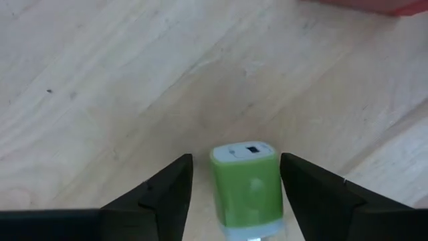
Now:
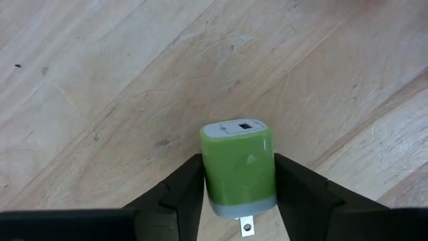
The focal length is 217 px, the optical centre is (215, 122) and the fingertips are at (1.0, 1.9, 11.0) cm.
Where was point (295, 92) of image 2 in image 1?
[306, 114]
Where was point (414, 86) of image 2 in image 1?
[425, 108]
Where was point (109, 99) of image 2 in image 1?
[129, 121]
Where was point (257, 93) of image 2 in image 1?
[268, 115]
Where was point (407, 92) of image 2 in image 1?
[418, 113]
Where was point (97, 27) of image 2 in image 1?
[121, 55]
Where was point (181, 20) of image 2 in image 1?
[198, 48]
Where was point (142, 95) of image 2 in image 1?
[160, 117]
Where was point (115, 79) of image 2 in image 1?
[135, 102]
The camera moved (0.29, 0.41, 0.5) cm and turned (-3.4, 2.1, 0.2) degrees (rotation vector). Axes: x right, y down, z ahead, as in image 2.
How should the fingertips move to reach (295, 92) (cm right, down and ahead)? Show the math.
Match in image 1: (306, 114)
Lens distortion: small
Corrected for the turn = (306, 114) rotated by (3.4, -2.1, -0.2) degrees = (297, 101)
Parallax in y = 101 - 92 = 9 px, too small to triangulate
Estimated depth ≈ 10.6 cm
Right of the camera = (x - centre x) · depth / focal length = (295 - 215) · 10.6 / 217 = 3.9 cm
Down from the camera = (y - centre y) · depth / focal length = (92 - 122) · 10.6 / 217 = -1.5 cm
Offset = (right, down, depth) - fingertips = (3.9, -1.5, 10.6) - (1.0, 1.9, 11.0) = (2.9, -3.4, -0.4) cm
Between the fingers? no
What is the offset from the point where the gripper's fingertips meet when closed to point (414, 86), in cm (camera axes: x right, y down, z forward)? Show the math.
Match in image 1: (425, 108)
Lens distortion: small
Corrected for the turn = (425, 108) rotated by (3.4, -2.1, -0.2) degrees = (411, 95)
Parallax in y = 95 - 86 = 9 px, too small to triangulate
Estimated depth ≈ 10.9 cm
Right of the camera = (x - centre x) · depth / focal length = (414 - 215) · 10.9 / 217 = 10.0 cm
Down from the camera = (y - centre y) · depth / focal length = (86 - 122) · 10.9 / 217 = -1.8 cm
Offset = (right, down, depth) - fingertips = (10.0, -1.8, 10.9) - (1.0, 1.9, 11.0) = (9.0, -3.7, -0.1) cm
Between the fingers? no
